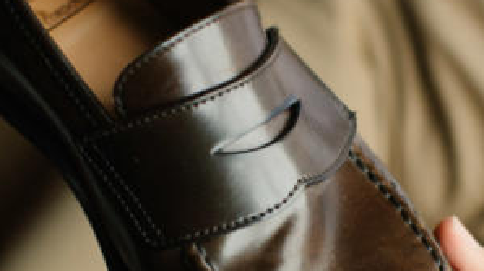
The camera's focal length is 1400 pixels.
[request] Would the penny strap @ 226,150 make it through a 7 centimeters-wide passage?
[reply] yep
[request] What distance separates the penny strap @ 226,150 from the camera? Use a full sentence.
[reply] The camera sees the penny strap @ 226,150 at a depth of 48.6 centimeters.
